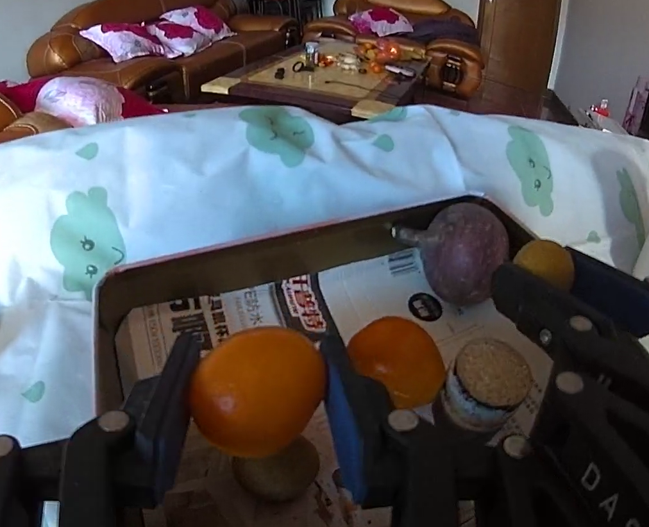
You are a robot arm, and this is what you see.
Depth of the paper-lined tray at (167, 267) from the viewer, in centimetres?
14.9 cm

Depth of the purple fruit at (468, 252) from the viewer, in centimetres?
17.2 cm

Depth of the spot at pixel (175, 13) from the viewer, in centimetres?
226.4 cm

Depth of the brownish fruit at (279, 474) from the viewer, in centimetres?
11.2 cm

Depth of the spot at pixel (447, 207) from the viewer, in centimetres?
19.5 cm

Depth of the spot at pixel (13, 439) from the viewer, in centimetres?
5.6 cm

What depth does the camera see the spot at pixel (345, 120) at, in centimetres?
133.5 cm

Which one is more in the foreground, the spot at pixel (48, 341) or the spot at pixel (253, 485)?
the spot at pixel (253, 485)

